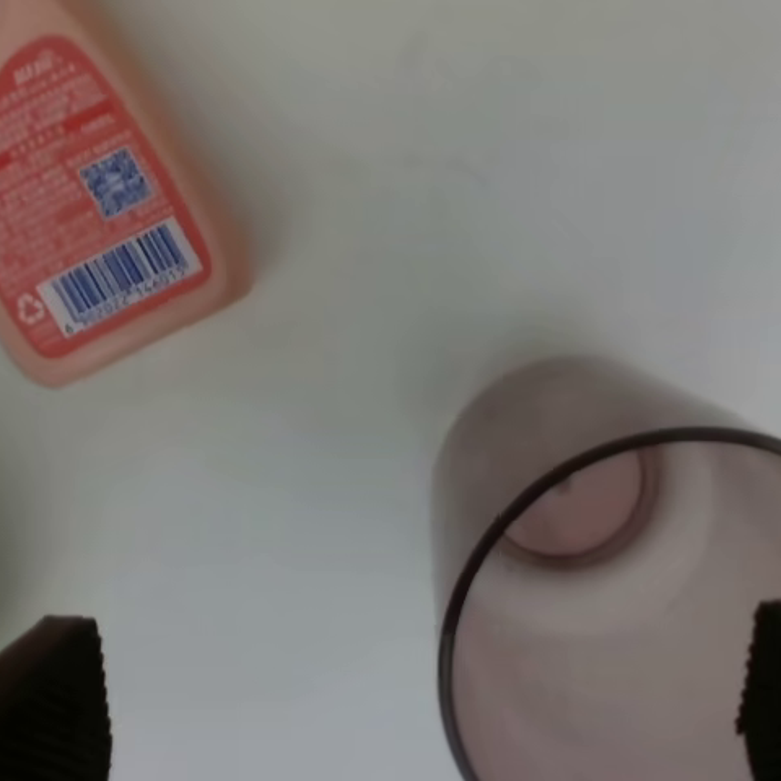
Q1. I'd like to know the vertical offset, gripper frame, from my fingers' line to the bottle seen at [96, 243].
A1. Up: 0.029 m.

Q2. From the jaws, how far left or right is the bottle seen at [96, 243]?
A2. Left: 0.061 m.

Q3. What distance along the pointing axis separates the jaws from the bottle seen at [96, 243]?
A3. Approximately 0.083 m.

